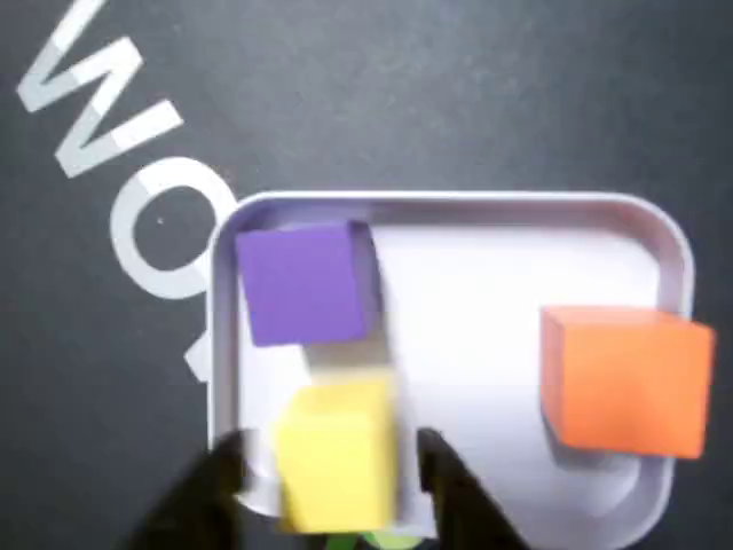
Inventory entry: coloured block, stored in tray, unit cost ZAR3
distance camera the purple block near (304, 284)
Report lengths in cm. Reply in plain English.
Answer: It's 10.1 centimetres away.
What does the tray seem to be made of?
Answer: It looks like smooth plastic, though it could be painted metal.
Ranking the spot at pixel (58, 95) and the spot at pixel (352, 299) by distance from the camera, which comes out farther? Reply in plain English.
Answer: It's the spot at pixel (58, 95).
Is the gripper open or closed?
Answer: The gripper looks open, with its two dark fingers apart.
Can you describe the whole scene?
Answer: A pale tray with rounded corners sits on a dark surface that has large white lettering. Purple, yellow and orange blocks are in the tray, with the orange one by the right side. Blurry dark gripper fingers show at the bottom of the photo.
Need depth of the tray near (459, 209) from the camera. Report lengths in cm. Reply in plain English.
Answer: Looks like 12.2 centimetres.
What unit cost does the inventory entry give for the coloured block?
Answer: The entry gives a unit cost of ZAR3.
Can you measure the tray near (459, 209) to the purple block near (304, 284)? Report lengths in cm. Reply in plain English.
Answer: They're about 5.5 centimetres apart.
